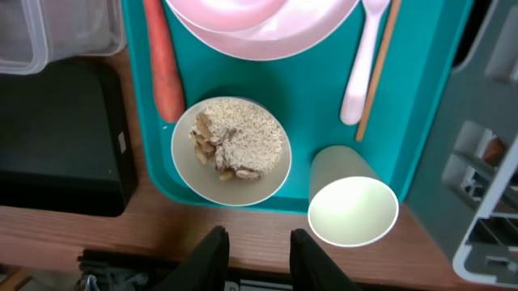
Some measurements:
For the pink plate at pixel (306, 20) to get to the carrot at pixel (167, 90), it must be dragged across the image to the left.
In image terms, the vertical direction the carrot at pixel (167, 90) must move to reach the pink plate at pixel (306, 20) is up.
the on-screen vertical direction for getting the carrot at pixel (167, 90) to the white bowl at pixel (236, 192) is down
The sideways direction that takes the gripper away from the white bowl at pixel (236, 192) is right.
